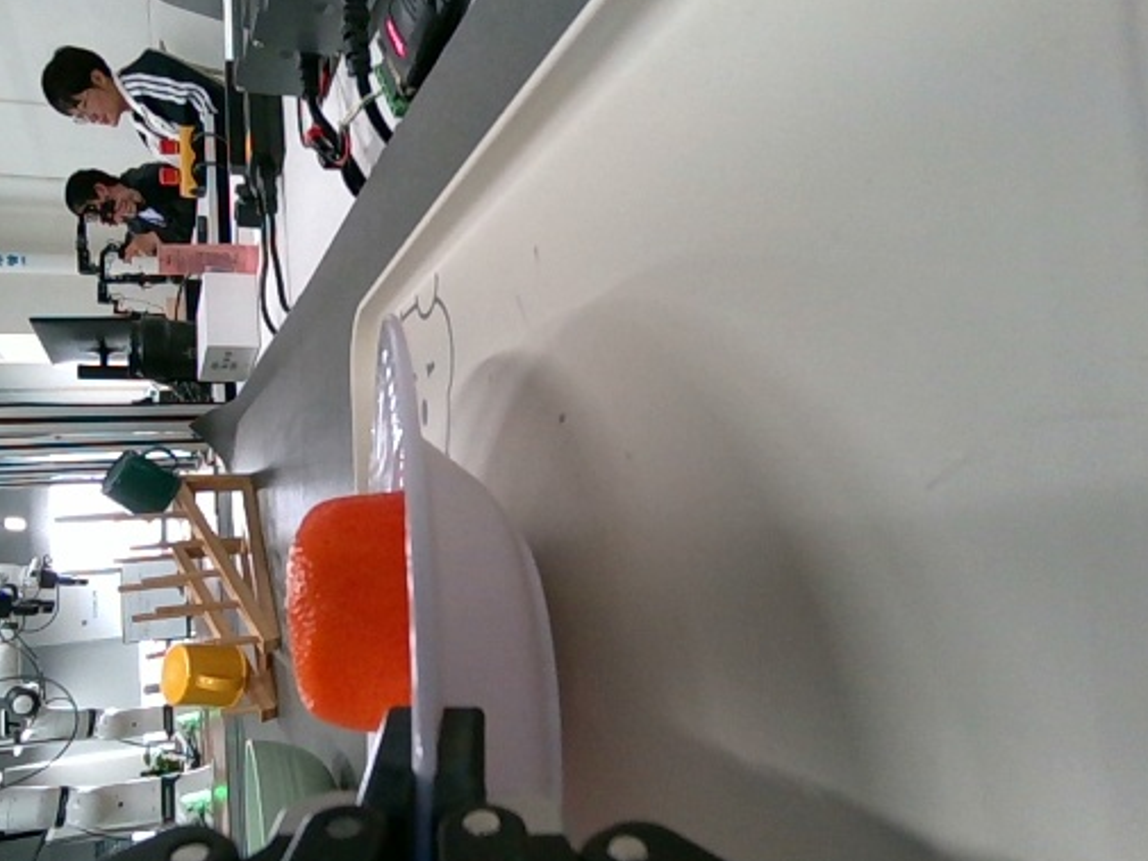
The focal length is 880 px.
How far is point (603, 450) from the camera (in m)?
0.209
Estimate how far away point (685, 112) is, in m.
0.172
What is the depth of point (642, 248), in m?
0.189
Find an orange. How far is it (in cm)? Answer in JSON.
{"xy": [348, 550], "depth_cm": 21.5}
